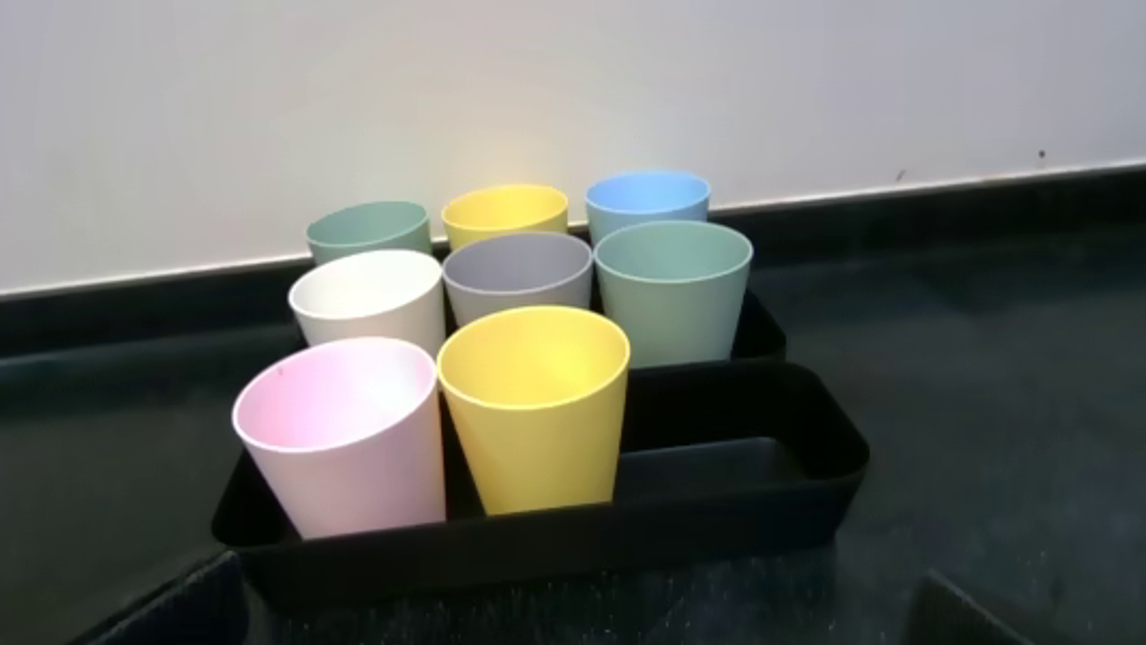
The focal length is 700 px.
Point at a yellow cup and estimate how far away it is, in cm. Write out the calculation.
Pixel: (536, 361)
Opposite edges: (527, 306), (551, 506)
Size in the image = √((551 − 527)² + (506 − 306)²) = 201 px
Physical size ≈ 8.1 cm
Depth = focal length × physical size ÷ size in the image = 700 × 8.1 ÷ 201 = 28.2 cm
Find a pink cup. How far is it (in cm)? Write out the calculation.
Pixel: (335, 410)
Opposite edges: (327, 344), (352, 533)
Size in the image = √((352 − 327)² + (533 − 344)²) = 191 px
Physical size ≈ 7.6 cm
Depth = focal length × physical size ÷ size in the image = 700 × 7.6 ÷ 191 = 27.9 cm
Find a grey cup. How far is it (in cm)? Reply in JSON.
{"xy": [521, 268], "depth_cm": 36.4}
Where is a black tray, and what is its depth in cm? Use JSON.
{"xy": [746, 446], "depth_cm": 33.4}
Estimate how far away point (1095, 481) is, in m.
0.300
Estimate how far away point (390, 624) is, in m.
0.269
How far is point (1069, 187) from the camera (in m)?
0.485
